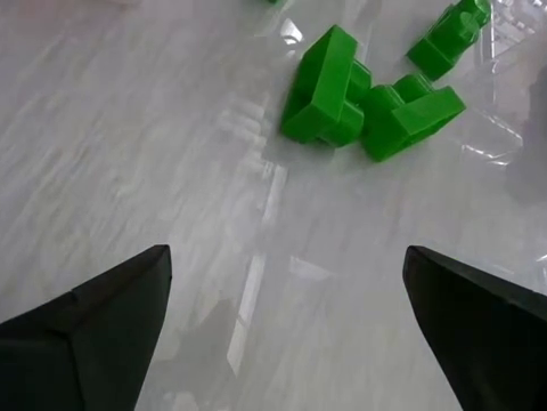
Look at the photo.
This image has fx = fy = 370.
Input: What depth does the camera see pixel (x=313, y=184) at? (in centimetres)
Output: Somewhere near 21.2 cm.
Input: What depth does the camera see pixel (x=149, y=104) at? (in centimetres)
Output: Somewhere near 18.5 cm.
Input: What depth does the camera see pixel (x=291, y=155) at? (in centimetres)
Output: Somewhere near 21.2 cm.
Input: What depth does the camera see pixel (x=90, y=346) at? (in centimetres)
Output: Somewhere near 6.2 cm.
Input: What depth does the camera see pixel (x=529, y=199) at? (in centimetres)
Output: Somewhere near 29.4 cm.
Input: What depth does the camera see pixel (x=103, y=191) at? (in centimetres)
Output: Somewhere near 16.1 cm.
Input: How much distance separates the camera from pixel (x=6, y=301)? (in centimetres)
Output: Pixel (x=6, y=301) sits about 13.3 cm away.
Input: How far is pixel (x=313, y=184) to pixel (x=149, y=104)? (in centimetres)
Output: Straight line: 9.8 cm.
